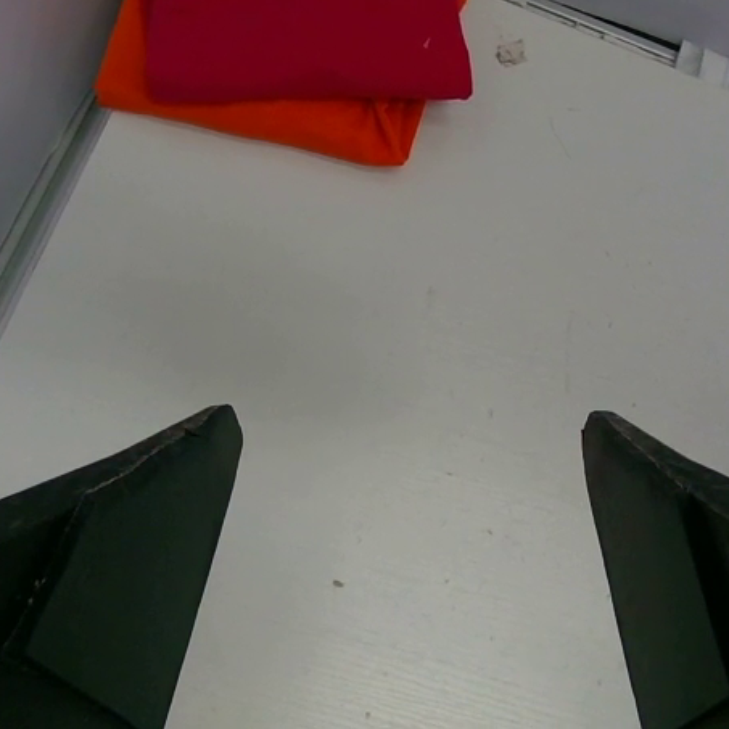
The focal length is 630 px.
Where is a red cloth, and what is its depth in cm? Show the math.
Pixel: (240, 31)
Edges: (148, 31), (461, 31)
Size in pixels = 461 − 148 = 313 px
Actual size ≈ 22.0 cm
Distance from the camera = focal length × actual size / size in pixels = 630 × 22.0 / 313 = 44.3 cm
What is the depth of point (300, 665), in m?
0.388
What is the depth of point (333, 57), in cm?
43.4
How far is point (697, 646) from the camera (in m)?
0.086
